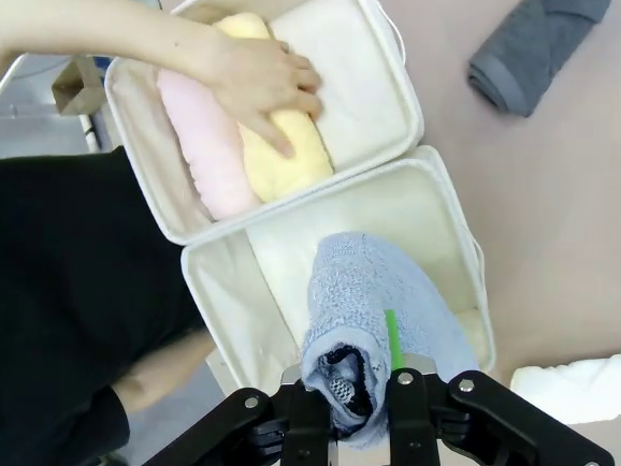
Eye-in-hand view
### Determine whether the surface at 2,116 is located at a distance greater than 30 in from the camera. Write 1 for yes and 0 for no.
1

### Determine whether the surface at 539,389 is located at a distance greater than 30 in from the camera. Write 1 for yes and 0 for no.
0

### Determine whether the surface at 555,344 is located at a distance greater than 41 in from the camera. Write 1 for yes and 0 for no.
0

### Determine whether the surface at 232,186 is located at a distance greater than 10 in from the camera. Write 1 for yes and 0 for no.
1

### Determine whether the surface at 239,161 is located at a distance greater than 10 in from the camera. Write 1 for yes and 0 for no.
1

